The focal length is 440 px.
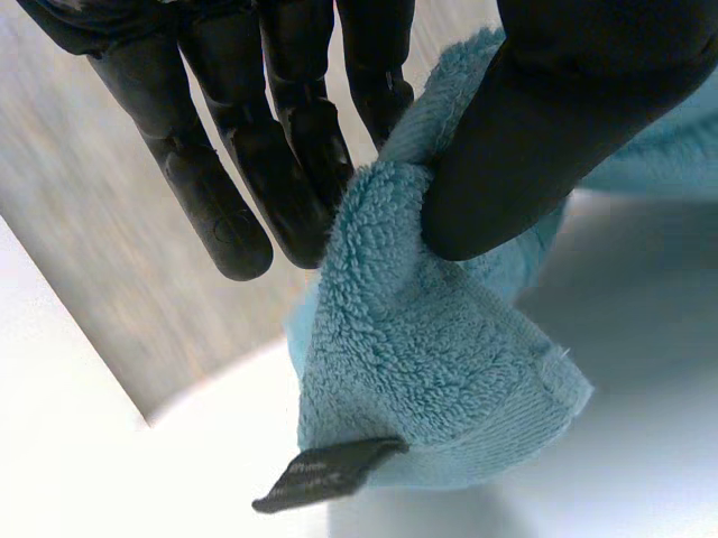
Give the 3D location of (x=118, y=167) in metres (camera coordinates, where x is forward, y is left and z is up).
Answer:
(0.540, 0.298, 0.130)

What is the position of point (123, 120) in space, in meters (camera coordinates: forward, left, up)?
(0.533, 0.288, 0.186)

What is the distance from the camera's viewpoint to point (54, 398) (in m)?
0.438

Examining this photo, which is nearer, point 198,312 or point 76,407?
point 76,407

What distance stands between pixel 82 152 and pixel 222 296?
0.792 ft

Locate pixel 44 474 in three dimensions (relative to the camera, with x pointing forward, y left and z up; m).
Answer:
(0.380, 0.275, -0.176)

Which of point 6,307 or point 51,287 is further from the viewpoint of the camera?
point 51,287

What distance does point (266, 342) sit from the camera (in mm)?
610

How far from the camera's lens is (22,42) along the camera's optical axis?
0.500 meters

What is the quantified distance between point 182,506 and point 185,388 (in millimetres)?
269

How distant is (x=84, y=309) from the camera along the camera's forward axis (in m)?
0.558

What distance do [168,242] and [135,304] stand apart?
0.303 feet

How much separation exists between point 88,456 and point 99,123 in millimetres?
379

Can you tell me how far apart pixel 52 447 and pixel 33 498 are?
0.054 meters

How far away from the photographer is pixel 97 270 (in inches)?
21.80

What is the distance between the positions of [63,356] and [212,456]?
22.6 centimetres

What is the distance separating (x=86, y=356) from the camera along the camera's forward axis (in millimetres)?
525

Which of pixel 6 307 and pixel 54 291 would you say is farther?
pixel 54 291

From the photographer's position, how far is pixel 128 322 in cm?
57.1

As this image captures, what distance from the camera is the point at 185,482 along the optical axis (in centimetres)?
37.9

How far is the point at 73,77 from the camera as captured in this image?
1.689ft
